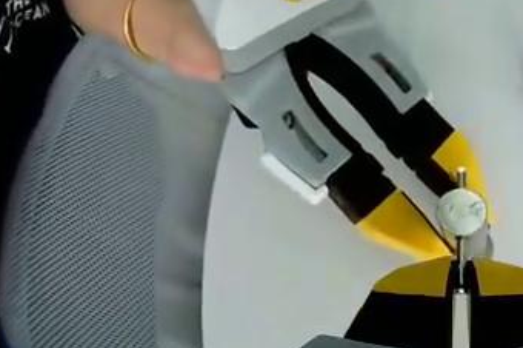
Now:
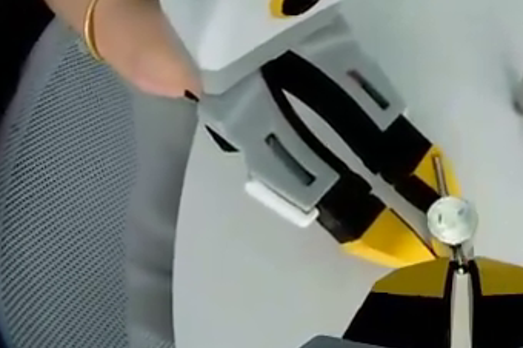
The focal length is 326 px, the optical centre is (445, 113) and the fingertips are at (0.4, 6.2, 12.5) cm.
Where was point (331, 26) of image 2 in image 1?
[354, 13]
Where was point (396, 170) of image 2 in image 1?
[417, 154]
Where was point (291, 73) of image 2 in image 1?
[314, 55]
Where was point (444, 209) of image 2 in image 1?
[456, 200]
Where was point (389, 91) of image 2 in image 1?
[413, 75]
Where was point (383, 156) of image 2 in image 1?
[403, 139]
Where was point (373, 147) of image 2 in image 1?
[392, 129]
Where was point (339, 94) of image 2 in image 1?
[361, 77]
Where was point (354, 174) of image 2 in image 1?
[367, 154]
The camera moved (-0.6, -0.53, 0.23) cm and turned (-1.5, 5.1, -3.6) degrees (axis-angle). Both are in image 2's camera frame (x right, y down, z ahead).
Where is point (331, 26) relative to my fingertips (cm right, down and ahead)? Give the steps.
Match in image 1: (354, 13)
Lens distortion: too large to triangulate
Depth ≈ 15.0 cm
Right of the camera ≈ -5.6 cm
Down from the camera ≈ -4.2 cm
From the fingertips = (right, down, depth) - fingertips = (-5.6, -4.2, 15.0) - (0.4, 6.2, 12.5) = (-6.0, -10.4, 2.5) cm
Between the fingers? no
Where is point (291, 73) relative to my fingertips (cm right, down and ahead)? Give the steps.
Match in image 1: (314, 55)
Lens distortion: too large to triangulate
Depth ≈ 14.0 cm
Right of the camera ≈ -7.2 cm
Down from the camera ≈ -1.9 cm
From the fingertips = (right, down, depth) - fingertips = (-7.2, -1.9, 14.0) - (0.4, 6.2, 12.5) = (-7.6, -8.1, 1.5) cm
Between the fingers? no
